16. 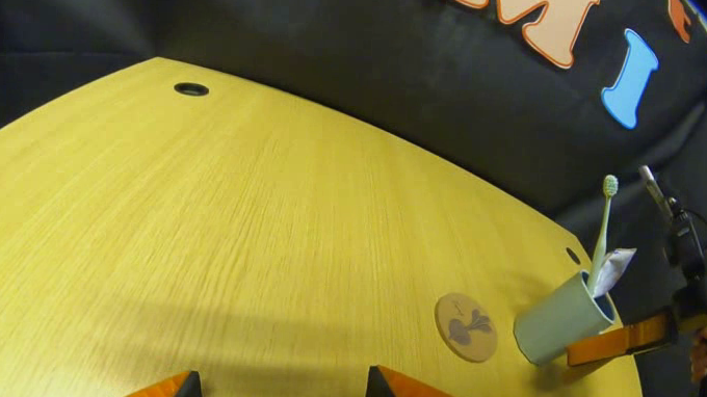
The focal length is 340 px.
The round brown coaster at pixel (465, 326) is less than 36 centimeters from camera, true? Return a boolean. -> True
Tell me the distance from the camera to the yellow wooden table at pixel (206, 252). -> 22.7 centimeters
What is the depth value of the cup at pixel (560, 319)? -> 27.4 centimeters
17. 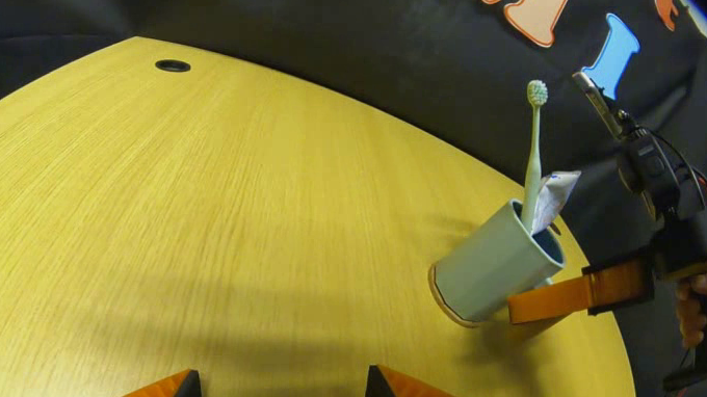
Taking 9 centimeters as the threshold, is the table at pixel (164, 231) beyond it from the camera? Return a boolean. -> True
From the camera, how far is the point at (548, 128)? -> 67.6 centimeters
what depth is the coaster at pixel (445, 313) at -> 29.0 centimeters
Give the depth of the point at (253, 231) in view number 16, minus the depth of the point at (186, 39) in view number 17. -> -21.7 centimeters
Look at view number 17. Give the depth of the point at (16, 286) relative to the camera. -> 11.6 centimeters
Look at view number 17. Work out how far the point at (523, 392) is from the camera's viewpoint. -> 25.7 centimeters
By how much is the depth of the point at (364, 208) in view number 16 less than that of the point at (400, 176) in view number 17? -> 8.8 centimeters
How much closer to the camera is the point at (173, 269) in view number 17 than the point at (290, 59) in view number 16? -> 33.9 centimeters
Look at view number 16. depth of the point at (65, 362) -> 11.0 centimeters
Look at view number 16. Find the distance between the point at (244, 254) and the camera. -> 24.2 centimeters
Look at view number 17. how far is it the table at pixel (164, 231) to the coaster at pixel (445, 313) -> 25.8 centimeters
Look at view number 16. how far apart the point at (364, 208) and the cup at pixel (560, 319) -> 25.8 centimeters
